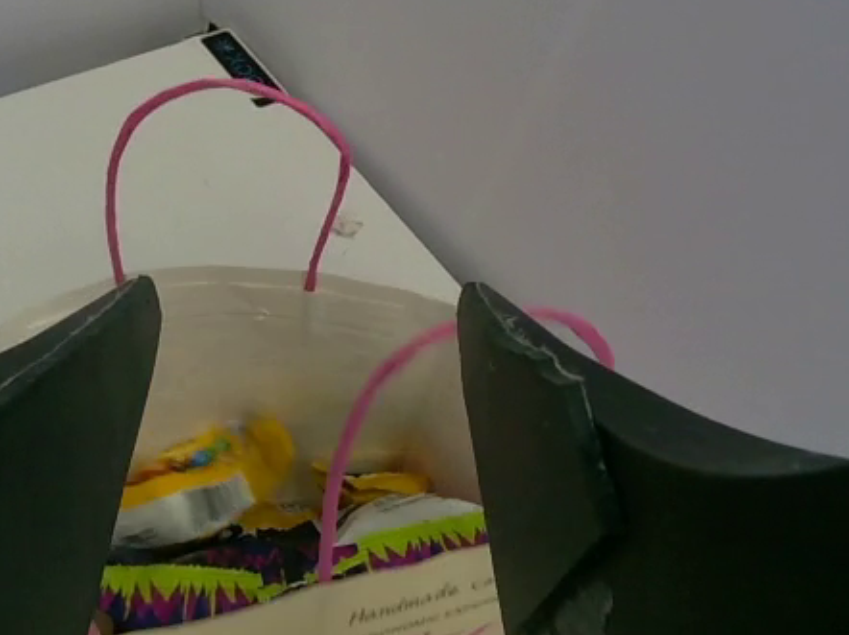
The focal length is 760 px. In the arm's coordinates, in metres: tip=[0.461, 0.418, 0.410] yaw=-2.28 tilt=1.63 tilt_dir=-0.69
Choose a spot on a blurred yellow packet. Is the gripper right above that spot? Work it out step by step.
Blurred yellow packet: pixel (181, 484)
Going straight down, the gripper lands: below the picture
Offset right in the picture ≈ -0.022 m
Offset up in the picture ≈ 0.038 m
Picture right, in the arm's axes = (cos(yaw), sin(yaw)) = (cos(-2.28), sin(-2.28)) = (-0.651, -0.759)
Picture up, in the arm's axes = (-sin(yaw), cos(yaw)) = (0.759, -0.651)
Move = offset right · picture right + offset up · picture up = -0.022 · (-0.651, -0.759) + 0.038 · (0.759, -0.651) = (0.043, -0.008) m
Target = tip + move = (0.461, 0.418) + (0.043, -0.008) = (0.504, 0.410) m
Distance to move = √(0.043² + (-0.008)²) = 0.044 m
Lined up (within 0.02 m)? 0.044 ≥ 0.02, so no
